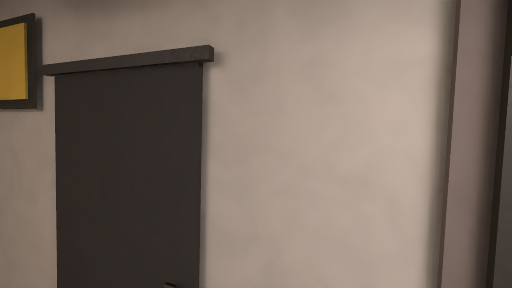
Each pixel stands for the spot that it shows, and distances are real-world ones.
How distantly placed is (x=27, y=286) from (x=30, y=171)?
0.98 metres

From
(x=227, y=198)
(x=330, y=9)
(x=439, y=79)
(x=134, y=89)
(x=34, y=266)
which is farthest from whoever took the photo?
(x=34, y=266)

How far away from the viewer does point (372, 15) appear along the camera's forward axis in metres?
0.99

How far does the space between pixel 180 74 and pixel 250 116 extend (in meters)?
0.46

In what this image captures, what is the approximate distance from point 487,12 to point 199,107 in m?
1.22

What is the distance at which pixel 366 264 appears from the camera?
1034mm

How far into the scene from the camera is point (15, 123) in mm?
1952

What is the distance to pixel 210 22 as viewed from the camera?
126.8 centimetres

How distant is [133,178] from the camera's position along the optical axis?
1.43 meters

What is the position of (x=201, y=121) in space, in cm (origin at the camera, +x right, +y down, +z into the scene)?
(-29.7, -12.3, 128.0)

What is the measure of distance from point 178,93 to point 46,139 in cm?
132.4

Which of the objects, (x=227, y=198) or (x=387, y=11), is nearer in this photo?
(x=387, y=11)

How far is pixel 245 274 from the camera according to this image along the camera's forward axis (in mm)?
1246

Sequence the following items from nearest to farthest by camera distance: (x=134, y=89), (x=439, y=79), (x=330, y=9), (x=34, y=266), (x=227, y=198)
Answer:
(x=439, y=79) → (x=330, y=9) → (x=227, y=198) → (x=134, y=89) → (x=34, y=266)

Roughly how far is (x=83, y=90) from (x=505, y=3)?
213.1cm

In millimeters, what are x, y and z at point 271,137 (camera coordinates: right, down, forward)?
(77, -32, 1169)

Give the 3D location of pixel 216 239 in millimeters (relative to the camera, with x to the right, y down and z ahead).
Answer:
(-219, 529, 1302)

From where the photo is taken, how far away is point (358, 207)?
1038 mm

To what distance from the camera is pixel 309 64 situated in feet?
3.58

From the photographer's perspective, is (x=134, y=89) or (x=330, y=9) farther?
(x=134, y=89)

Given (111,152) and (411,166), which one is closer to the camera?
(411,166)

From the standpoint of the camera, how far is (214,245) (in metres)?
1.31

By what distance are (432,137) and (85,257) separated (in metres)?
2.14
